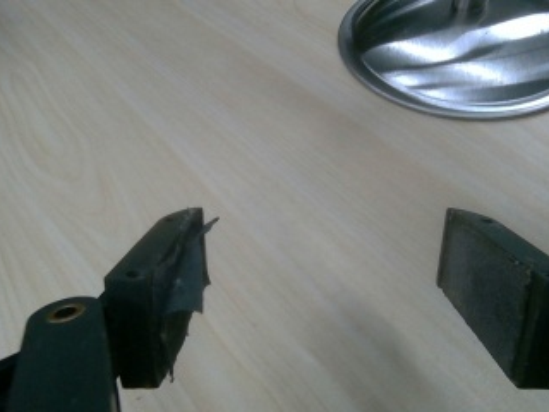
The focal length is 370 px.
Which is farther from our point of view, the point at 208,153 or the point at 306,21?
the point at 306,21

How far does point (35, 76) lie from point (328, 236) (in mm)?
232

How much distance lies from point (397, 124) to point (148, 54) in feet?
0.56

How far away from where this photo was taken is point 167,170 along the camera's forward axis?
0.19 m

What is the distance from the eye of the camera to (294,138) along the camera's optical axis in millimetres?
193

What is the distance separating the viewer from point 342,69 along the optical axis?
8.58 inches

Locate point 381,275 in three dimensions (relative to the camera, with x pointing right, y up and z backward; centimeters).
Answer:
(4.3, -2.8, -14.7)

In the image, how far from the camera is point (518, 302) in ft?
0.23

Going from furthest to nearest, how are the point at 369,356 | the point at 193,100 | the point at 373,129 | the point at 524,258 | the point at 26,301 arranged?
the point at 193,100 → the point at 373,129 → the point at 26,301 → the point at 369,356 → the point at 524,258

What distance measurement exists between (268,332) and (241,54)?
17.6cm

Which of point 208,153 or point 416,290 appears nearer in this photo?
point 416,290

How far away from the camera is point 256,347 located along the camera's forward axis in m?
0.14

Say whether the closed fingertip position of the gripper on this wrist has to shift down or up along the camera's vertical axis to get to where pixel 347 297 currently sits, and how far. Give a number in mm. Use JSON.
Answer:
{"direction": "down", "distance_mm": 27}

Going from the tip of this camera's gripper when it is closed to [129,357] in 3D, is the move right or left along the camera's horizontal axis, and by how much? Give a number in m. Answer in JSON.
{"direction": "left", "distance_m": 0.040}

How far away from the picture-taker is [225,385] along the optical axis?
135 mm

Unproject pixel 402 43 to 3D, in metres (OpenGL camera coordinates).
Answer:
(0.077, 0.098, -0.221)

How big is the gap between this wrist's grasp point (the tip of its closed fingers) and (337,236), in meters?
0.05

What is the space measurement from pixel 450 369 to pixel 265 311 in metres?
0.07

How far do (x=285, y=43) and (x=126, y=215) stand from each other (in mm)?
147

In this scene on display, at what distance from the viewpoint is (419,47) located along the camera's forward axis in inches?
8.57

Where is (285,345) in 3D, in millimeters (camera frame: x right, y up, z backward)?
(4, -52, -139)

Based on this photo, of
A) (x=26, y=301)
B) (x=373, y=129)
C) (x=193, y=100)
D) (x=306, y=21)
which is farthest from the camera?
(x=306, y=21)

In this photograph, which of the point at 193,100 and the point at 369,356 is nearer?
the point at 369,356

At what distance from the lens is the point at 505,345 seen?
0.243ft

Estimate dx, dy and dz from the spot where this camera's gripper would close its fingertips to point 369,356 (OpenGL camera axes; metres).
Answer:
(0.021, -0.046, -0.021)

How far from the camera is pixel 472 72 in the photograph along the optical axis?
202 millimetres

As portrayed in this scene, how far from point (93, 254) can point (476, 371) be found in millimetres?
162
